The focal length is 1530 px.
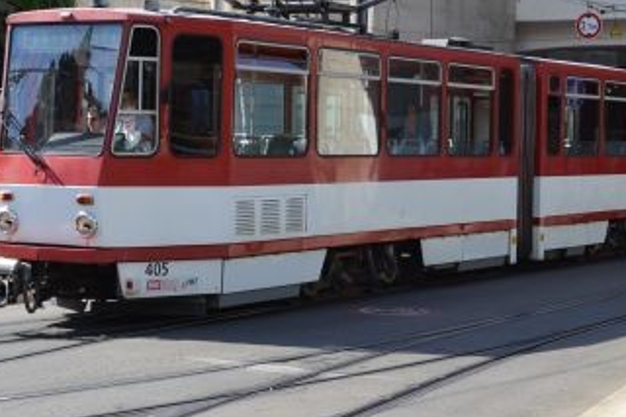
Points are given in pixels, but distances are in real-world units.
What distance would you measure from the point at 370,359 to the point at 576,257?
1248 cm

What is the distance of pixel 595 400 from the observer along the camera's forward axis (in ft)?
38.7

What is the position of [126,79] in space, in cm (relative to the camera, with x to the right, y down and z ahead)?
(-178, -123, 1449)

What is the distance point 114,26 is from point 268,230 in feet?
9.95

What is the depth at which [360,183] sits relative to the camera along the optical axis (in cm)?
1796

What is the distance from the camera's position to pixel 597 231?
82.1ft

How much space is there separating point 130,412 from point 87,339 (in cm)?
384

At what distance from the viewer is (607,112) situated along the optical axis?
81.7 feet

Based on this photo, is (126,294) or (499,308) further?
(499,308)

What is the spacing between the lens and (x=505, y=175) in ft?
71.0

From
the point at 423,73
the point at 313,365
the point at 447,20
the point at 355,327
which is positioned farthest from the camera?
the point at 447,20

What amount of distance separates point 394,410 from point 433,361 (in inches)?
98.3

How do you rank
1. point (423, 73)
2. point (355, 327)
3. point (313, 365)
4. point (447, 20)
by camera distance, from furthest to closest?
point (447, 20), point (423, 73), point (355, 327), point (313, 365)

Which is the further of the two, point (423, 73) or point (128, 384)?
point (423, 73)

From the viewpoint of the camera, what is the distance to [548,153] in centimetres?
2287

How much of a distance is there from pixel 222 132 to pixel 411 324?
2928 mm

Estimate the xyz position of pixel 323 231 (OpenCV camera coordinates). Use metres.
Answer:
(0.12, 0.26, 17.30)

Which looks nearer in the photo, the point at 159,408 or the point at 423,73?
the point at 159,408

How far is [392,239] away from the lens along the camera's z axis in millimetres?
18854

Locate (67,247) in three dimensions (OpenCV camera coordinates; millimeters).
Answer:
(-2347, 372, 14654)

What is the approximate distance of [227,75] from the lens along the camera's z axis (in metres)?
15.3

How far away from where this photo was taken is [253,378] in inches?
484

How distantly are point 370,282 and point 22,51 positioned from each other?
19.8 feet
